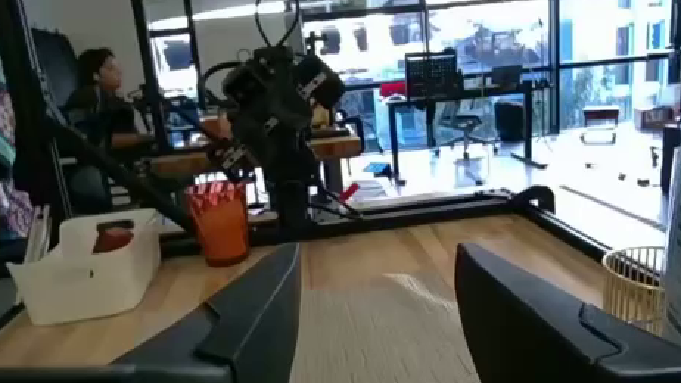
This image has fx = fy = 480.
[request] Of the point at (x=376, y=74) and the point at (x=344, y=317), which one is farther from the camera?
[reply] The point at (x=376, y=74)
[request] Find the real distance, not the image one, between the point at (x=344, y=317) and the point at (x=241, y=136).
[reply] 10.1 inches
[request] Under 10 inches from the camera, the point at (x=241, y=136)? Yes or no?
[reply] No
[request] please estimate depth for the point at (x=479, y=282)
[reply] 3.7 inches
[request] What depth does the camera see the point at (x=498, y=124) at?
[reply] 140.8 inches
